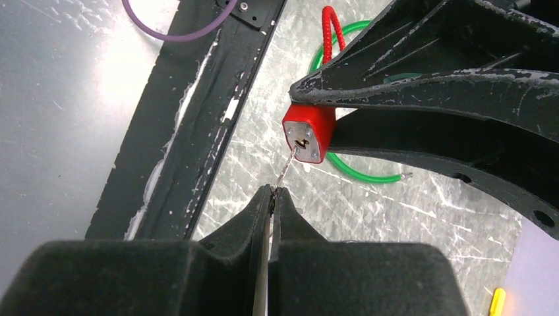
<question>please estimate depth for the point at x=371, y=234
Report lengths in millimetres. No need to be exact. Say it as you would aloud.</question>
<answer>five hundred eleven millimetres</answer>
<question>In the actual world, the point at x=371, y=234 is how far from the point at x=498, y=256? Report lengths in millimetres. No need to be exact. Say it as you would aloud.</question>
<answer>three hundred sixty-seven millimetres</answer>
<question>Is the point at x=498, y=256 nearer to the camera than the point at x=67, y=144, or the other way round?</question>
<answer>the point at x=67, y=144</answer>
<question>Identify whichever of the point at x=284, y=16 and the point at x=169, y=25 lies farther from the camera.</question>
<answer>the point at x=284, y=16</answer>
<question>Of the point at x=426, y=189 and the point at x=389, y=128, which sits deeper in the scene?</question>
<answer>the point at x=426, y=189</answer>
